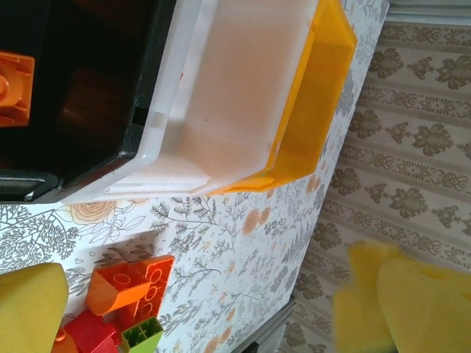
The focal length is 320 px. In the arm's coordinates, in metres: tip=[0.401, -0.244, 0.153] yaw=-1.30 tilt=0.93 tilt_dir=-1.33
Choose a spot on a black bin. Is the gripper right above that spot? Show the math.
Black bin: pixel (107, 87)
Going straight down, the gripper lands at: (73, 189)
Error right in the image ~ 0.019 m
Error up in the image ~ 0.043 m
Image right, in the arm's axes = (cos(yaw), sin(yaw)) = (cos(-1.30), sin(-1.30)) = (0.267, -0.964)
Image up, in the arm's axes = (-sin(yaw), cos(yaw)) = (0.964, 0.267)
Move = error right * image right + error up * image up = 0.019 * (0.267, -0.964) + 0.043 * (0.964, 0.267) = (0.047, -0.007) m
Target = tip + move = (0.401, -0.244) + (0.047, -0.007) = (0.448, -0.251) m
Length of the move = sqrt(0.047**2 + (-0.007)**2) = 0.048 m
Lined up (within 0.02 m)? 0.048 >= 0.02, so no
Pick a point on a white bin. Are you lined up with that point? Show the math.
White bin: pixel (236, 71)
Going straight down, the gripper lands at: (73, 189)
Error right in the image ~ 0.143 m
Error up in the image ~ 0.026 m
Image right, in the arm's axes = (cos(yaw), sin(yaw)) = (cos(-1.30), sin(-1.30)) = (0.267, -0.964)
Image up, in the arm's axes = (-sin(yaw), cos(yaw)) = (0.964, 0.267)
Move = error right * image right + error up * image up = 0.143 * (0.267, -0.964) + 0.026 * (0.964, 0.267) = (0.063, -0.131) m
Target = tip + move = (0.401, -0.244) + (0.063, -0.131) = (0.464, -0.375) m
Length of the move = sqrt(0.063**2 + (-0.131)**2) = 0.145 m
Lined up (within 0.02 m)? 0.145 >= 0.02, so no
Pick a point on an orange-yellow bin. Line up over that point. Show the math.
Orange-yellow bin: pixel (323, 87)
Going straight down, the gripper lands at: (73, 189)
Error right in the image ~ 0.258 m
Error up in the image ~ -0.007 m (as if seen from straight overhead; perspective puts the point's pixel above the landing spot)
Image right, in the arm's axes = (cos(yaw), sin(yaw)) = (cos(-1.30), sin(-1.30)) = (0.267, -0.964)
Image up, in the arm's axes = (-sin(yaw), cos(yaw)) = (0.964, 0.267)
Move = error right * image right + error up * image up = 0.258 * (0.267, -0.964) + (-0.007) * (0.964, 0.267) = (0.062, -0.251) m
Target = tip + move = (0.401, -0.244) + (0.062, -0.251) = (0.463, -0.495) m
Length of the move = sqrt(0.062**2 + (-0.251)**2) = 0.259 m
Lined up before moving (within 0.02 m)? 0.259 >= 0.02, so no
